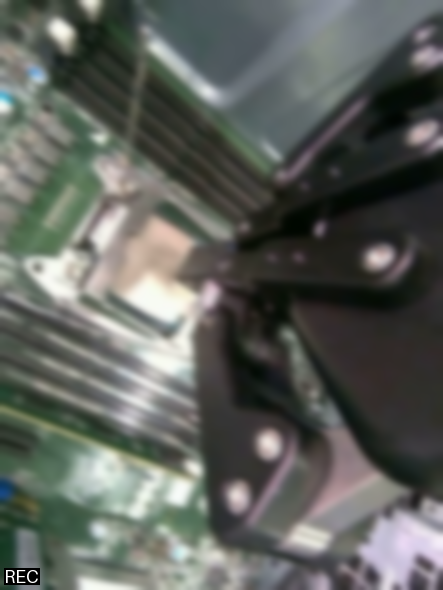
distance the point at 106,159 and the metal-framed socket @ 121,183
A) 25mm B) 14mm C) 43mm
B
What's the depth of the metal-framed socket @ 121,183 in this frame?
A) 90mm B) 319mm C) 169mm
C
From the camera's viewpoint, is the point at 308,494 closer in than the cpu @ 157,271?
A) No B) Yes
B
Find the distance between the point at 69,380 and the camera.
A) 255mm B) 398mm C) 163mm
C
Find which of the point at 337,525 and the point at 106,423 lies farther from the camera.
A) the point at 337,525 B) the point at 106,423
B
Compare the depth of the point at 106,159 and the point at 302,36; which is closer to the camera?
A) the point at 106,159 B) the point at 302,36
B
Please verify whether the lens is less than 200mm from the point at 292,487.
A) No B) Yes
B
